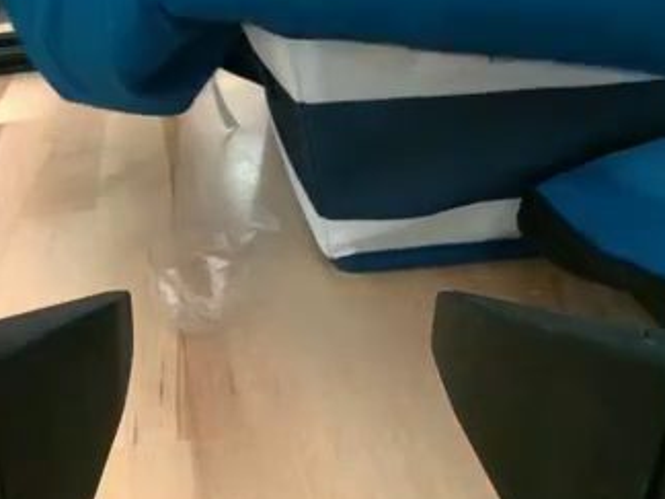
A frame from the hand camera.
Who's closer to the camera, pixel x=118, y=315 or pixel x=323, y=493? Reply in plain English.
Looks like pixel x=118, y=315.
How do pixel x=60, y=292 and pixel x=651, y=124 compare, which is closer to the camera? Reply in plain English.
Going with pixel x=651, y=124.
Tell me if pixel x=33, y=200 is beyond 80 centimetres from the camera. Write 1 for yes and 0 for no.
0
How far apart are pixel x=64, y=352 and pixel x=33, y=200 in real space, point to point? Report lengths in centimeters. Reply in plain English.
35.1 centimetres
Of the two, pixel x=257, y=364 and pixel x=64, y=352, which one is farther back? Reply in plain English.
That's pixel x=257, y=364.
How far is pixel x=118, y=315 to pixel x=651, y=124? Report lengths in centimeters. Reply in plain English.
Roughly 23.4 centimetres.
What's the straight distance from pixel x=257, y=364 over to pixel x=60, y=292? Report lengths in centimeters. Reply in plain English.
Roughly 11.3 centimetres.
